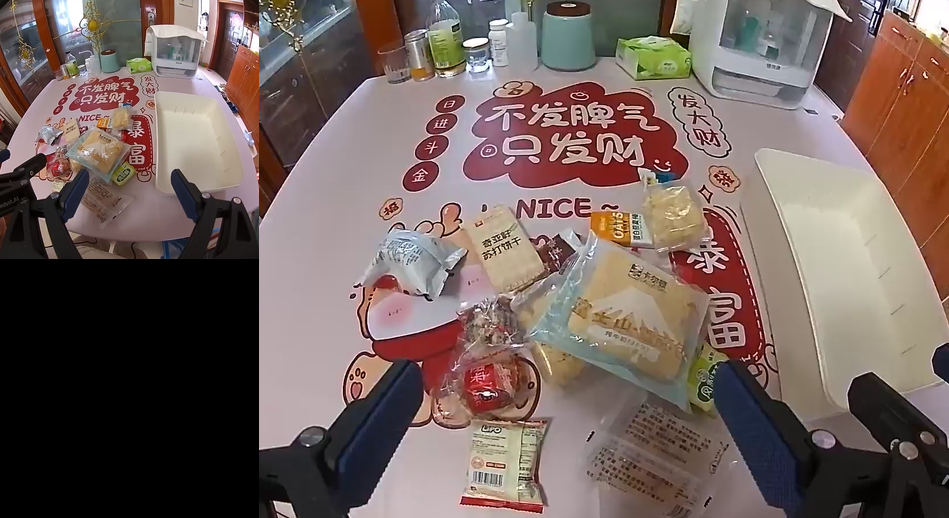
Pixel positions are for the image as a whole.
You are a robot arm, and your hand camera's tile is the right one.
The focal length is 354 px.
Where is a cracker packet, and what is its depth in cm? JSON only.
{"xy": [504, 248], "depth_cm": 36.5}
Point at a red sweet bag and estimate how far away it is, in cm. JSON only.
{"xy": [487, 374], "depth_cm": 27.4}
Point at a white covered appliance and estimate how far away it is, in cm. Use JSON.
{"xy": [757, 28], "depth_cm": 45.3}
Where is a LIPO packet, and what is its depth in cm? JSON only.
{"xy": [507, 466], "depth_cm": 24.4}
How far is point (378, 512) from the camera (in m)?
0.223
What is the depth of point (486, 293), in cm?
35.0
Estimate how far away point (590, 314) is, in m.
0.285
